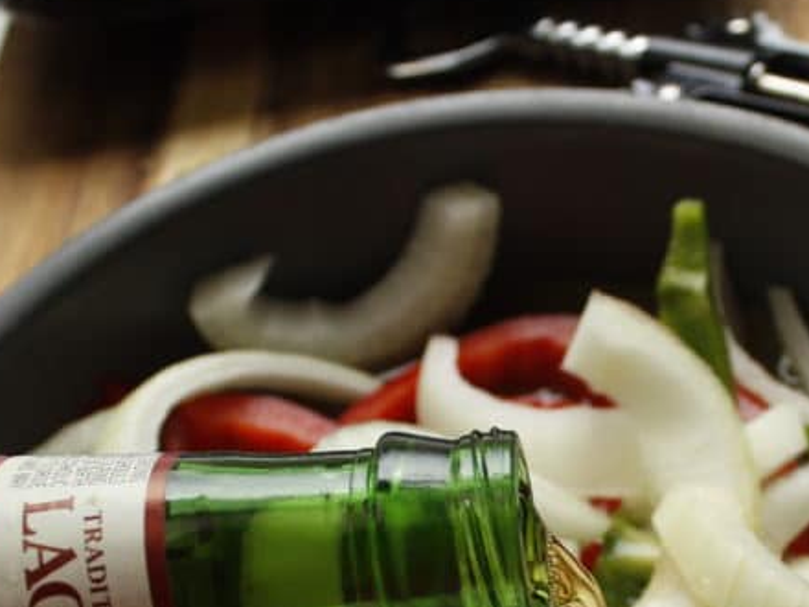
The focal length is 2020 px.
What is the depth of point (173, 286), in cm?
40.0
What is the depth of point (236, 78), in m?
0.461
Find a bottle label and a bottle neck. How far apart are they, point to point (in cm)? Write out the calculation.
Bottle label: pixel (70, 589), depth: about 25.9 cm
Bottle neck: pixel (353, 558), depth: about 27.5 cm
Gap in the image plane: about 3.4 cm
Depth gap = 27.5 - 25.9 = 1.6 cm
Total distance = sqrt(gap in the image plane^2 + depth gap^2) = sqrt(3.4^2 + 1.6^2) = 3.8 cm
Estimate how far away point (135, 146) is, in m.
0.453
